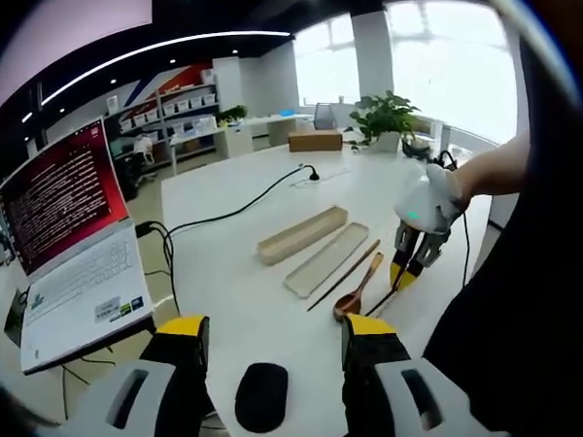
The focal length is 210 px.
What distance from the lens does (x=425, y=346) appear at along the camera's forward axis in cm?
20.9

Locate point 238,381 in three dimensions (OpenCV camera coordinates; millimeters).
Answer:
(-69, 216, 206)

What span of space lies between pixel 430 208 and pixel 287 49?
4.848 m

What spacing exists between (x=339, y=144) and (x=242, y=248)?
83.2 cm

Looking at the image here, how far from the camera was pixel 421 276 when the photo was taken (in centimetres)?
31.4

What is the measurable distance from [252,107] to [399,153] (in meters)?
4.701

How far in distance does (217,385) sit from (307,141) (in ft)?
3.478

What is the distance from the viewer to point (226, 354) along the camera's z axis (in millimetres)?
241

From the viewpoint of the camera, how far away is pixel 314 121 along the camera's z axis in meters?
2.694

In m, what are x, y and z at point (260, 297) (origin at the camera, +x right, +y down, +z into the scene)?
(-0.051, 0.133, 0.327)

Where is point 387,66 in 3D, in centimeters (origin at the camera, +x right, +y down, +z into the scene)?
(132.4, -208.8, 204.0)

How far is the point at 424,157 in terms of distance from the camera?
0.914 meters

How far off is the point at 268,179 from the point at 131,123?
474.2cm

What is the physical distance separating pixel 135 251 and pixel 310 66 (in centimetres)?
424.4

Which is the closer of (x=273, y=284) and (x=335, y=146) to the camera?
(x=273, y=284)

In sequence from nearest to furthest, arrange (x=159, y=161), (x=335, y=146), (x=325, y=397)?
(x=325, y=397)
(x=335, y=146)
(x=159, y=161)

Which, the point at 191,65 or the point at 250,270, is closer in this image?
the point at 250,270

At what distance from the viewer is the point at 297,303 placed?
0.312 meters

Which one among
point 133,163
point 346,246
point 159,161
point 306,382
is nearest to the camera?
point 306,382

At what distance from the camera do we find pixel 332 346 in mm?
243

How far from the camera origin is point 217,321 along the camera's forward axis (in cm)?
28.9

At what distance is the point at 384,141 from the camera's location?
1.002 meters

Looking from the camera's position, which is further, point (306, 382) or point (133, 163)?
point (133, 163)
